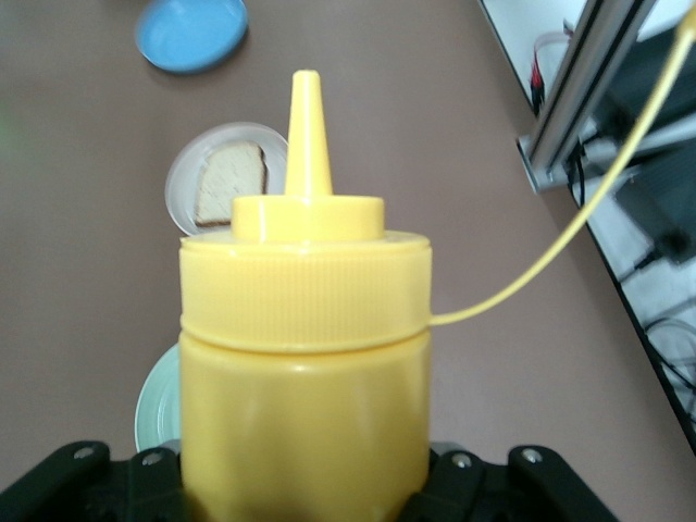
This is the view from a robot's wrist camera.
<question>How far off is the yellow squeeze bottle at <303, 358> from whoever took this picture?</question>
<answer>82 millimeters.</answer>
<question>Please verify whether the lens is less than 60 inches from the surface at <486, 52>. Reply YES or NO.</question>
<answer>YES.</answer>
